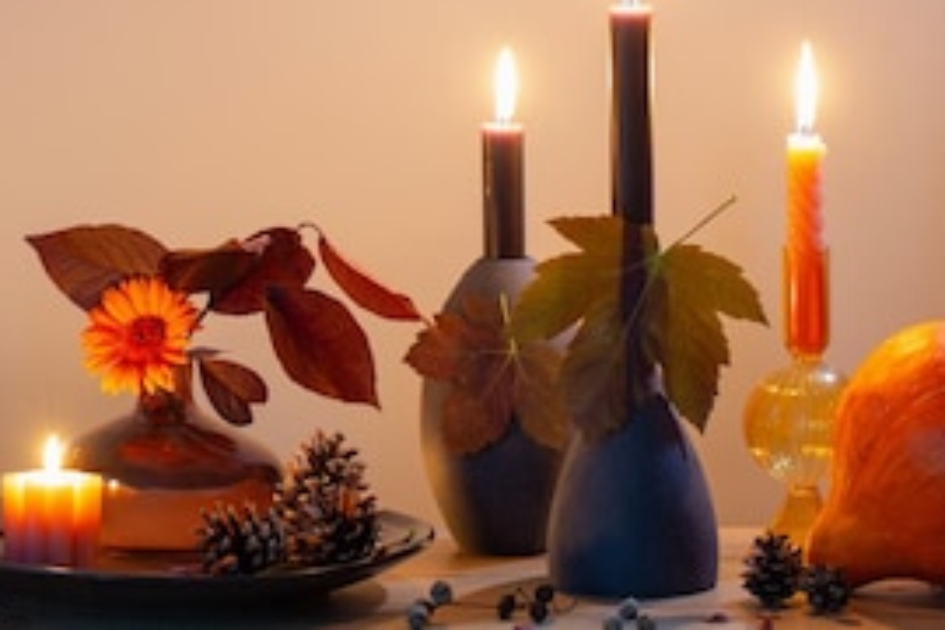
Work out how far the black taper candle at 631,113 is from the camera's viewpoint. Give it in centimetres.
I'd estimate 224.1 centimetres.
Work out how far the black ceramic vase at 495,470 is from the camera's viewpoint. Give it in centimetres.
I'd estimate 233.3 centimetres.
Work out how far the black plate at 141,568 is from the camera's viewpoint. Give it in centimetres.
I'd estimate 222.3 centimetres.
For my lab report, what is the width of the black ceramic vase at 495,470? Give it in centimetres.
7.9 centimetres
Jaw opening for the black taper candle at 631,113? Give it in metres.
Somewhere near 0.021 metres.
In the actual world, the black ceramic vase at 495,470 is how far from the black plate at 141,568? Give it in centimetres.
About 23.0 centimetres.
